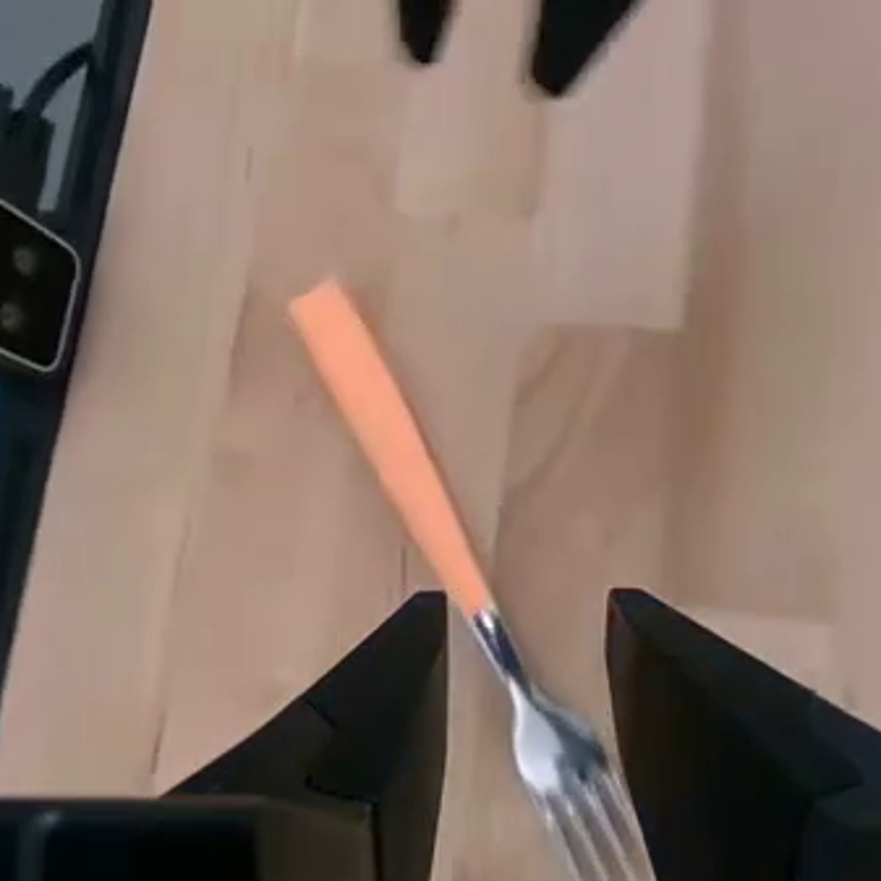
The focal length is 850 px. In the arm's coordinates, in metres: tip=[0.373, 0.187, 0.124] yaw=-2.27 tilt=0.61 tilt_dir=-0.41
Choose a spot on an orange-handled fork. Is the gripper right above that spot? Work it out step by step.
Orange-handled fork: pixel (563, 767)
Where the gripper would land: (584, 644)
Gap right in the picture ~ -0.006 m
Gap up in the picture ~ -0.031 m
Picture right, in the arm's axes = (cos(yaw), sin(yaw)) = (cos(-2.27), sin(-2.27)) = (-0.644, -0.765)
Picture up, in the arm's axes = (-sin(yaw), cos(yaw)) = (0.765, -0.644)
Move = gap right * picture right + gap up * picture up = -0.006 * (-0.644, -0.765) + (-0.031) * (0.765, -0.644) = (-0.020, 0.025) m
Goal = tip + move = (0.373, 0.187) + (-0.020, 0.025) = (0.353, 0.212) m
Distance to move = sqrt((-0.020)**2 + 0.025**2) = 0.032 m
Lined up (within 0.02 m)? 0.032 >= 0.02, so no
